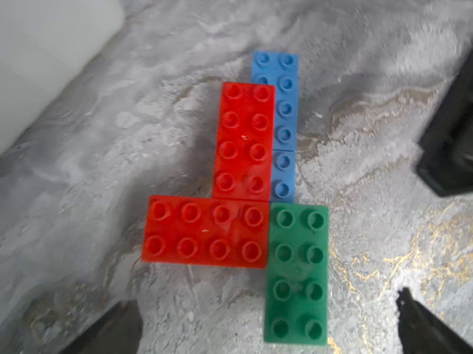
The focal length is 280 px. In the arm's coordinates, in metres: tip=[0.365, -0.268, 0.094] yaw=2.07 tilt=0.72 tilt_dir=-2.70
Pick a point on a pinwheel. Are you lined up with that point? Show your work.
Pinwheel: at (243, 193)
Where the gripper would land, going straight down: (265, 293)
Error right in the picture ≈ -0.011 m
Error up in the picture ≈ 0.046 m
Picture right, in the arm's axes = (cos(yaw), sin(yaw)) = (cos(2.07), sin(2.07)) = (-0.479, 0.878)
Picture up, in the arm's axes = (-sin(yaw), cos(yaw)) = (-0.878, -0.479)
Move = error right × picture right + error up × picture up = -0.011 × (-0.479, 0.878) + 0.046 × (-0.878, -0.479) = (-0.035, -0.032) m
Goal = tip + move = (0.365, -0.268) + (-0.035, -0.032) = (0.330, -0.300) m
Distance to move = √((-0.035)² + (-0.032)²) = 0.047 m
Lined up (within 0.02 m)? 0.047 ≥ 0.02, so no
